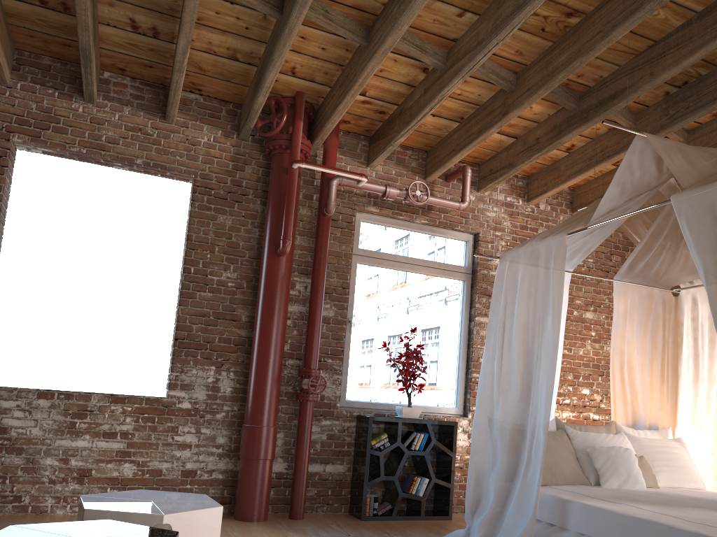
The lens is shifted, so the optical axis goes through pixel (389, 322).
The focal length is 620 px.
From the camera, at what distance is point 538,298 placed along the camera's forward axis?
161 inches

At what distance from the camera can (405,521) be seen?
16.8ft

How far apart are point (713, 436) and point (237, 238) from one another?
13.4 feet

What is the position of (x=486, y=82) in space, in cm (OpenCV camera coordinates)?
(74, -182, 471)

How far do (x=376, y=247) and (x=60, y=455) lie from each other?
306 centimetres

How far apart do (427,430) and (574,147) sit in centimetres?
290

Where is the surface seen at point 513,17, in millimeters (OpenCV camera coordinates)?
(711, -1765, 3572)

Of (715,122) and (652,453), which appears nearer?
(652,453)

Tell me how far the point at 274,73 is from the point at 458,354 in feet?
9.97

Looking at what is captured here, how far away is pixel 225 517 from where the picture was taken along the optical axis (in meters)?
4.76

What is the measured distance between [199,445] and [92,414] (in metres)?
0.81

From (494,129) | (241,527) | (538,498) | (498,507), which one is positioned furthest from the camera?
(494,129)

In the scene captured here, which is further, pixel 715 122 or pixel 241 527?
pixel 715 122

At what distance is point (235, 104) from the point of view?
5.22 meters

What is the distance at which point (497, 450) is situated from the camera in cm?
423

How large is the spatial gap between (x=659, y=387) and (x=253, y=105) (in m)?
4.01

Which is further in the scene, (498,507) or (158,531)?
(498,507)

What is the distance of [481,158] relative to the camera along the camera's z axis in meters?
5.99

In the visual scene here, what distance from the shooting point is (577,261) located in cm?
478

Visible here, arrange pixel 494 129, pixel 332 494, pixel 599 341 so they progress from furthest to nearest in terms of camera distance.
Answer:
pixel 599 341
pixel 332 494
pixel 494 129

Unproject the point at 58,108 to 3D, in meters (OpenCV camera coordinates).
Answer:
(-2.52, -1.62, 4.68)

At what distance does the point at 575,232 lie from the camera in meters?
3.81

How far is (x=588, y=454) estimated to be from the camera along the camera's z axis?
4416 mm
